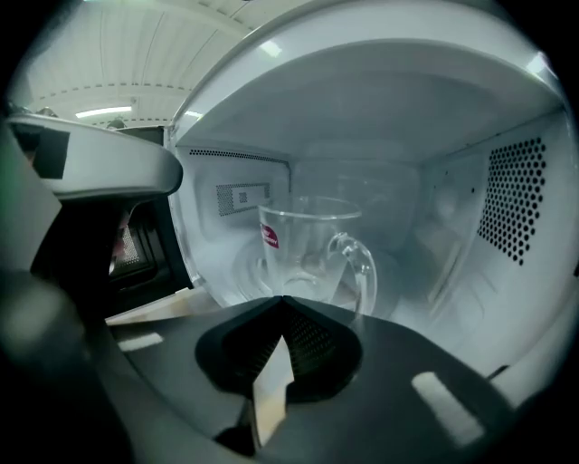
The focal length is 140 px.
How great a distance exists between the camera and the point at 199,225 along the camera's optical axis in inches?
7.14

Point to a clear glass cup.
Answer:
[303,250]

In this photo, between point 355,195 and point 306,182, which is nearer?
point 355,195

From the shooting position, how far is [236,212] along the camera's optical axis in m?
0.25

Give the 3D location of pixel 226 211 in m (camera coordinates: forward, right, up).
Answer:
(0.233, -0.109, 0.032)

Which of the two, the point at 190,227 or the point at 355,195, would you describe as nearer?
the point at 190,227

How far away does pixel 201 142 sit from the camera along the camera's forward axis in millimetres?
131

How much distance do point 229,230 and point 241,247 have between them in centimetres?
4.0

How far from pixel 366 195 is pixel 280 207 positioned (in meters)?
0.20

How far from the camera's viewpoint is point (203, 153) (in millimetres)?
150

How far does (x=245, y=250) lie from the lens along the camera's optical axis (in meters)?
0.23

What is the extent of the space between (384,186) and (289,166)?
21.2cm

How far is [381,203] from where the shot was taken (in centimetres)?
23.6

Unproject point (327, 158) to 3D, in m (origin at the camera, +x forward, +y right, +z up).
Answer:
(0.259, 0.084, 0.148)

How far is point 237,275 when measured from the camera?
0.18 m

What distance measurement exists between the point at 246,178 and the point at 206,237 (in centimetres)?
13.2

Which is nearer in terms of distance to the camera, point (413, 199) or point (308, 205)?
point (413, 199)

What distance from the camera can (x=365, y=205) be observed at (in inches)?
10.18
